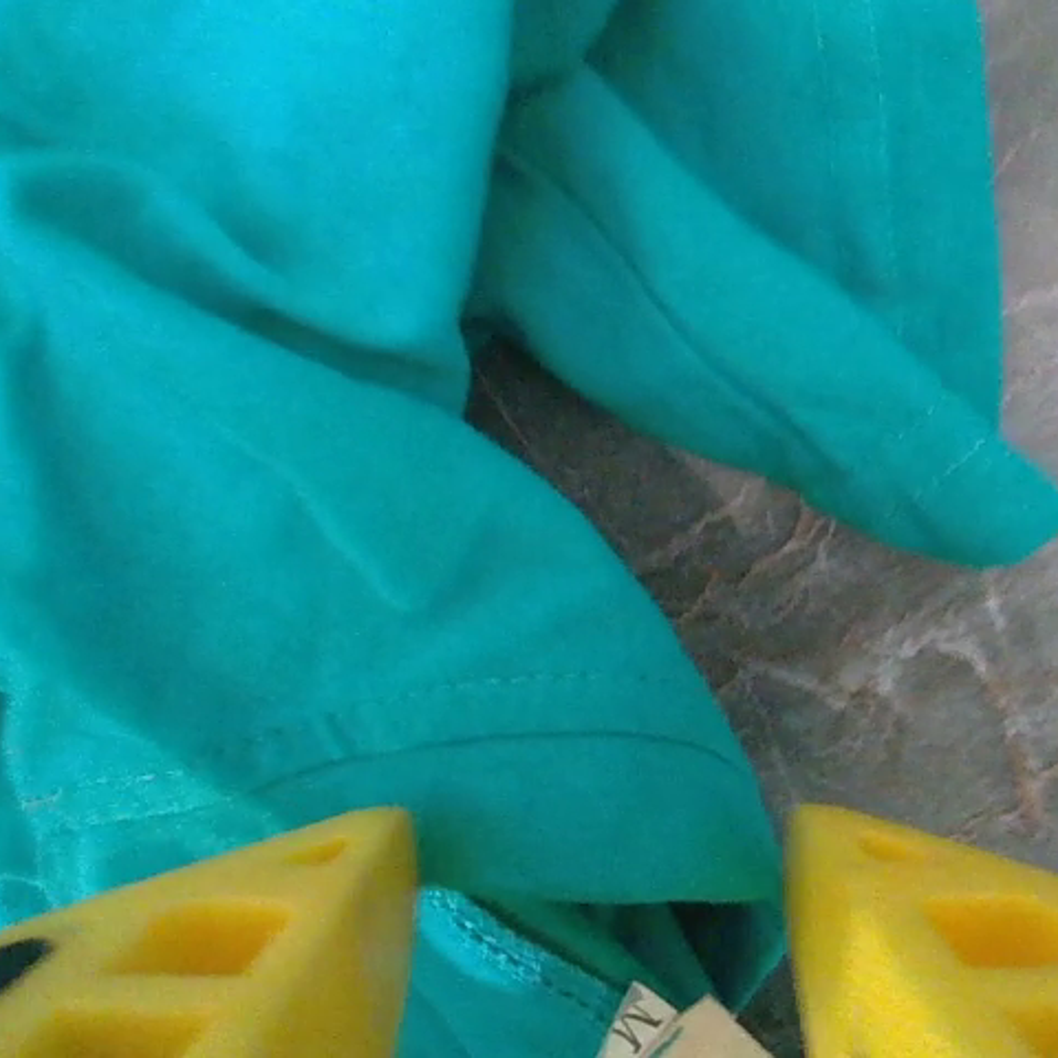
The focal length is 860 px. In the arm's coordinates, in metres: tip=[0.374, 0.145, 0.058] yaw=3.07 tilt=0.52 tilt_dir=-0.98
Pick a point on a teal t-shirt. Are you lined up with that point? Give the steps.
Teal t-shirt: at (223, 594)
Spot straight below the gripper: (601, 845)
Offset right in the image: about -0.038 m
Offset up in the image: about 0.027 m
Image right, in the arm's axes = (cos(yaw), sin(yaw)) = (cos(3.07), sin(3.07)) = (-0.997, 0.072)
Image up, in the arm's axes = (-sin(yaw), cos(yaw)) = (-0.072, -0.997)
Move = offset right * image right + offset up * image up = -0.038 * (-0.997, 0.072) + 0.027 * (-0.072, -0.997) = (0.036, -0.030) m
New position = tip + move = (0.374, 0.145) + (0.036, -0.030) = (0.410, 0.115) m
Distance to move = sqrt(0.036^2 + (-0.030)^2) = 0.047 m
Lined up (within 0.02 m)? 0.047 >= 0.02, so no
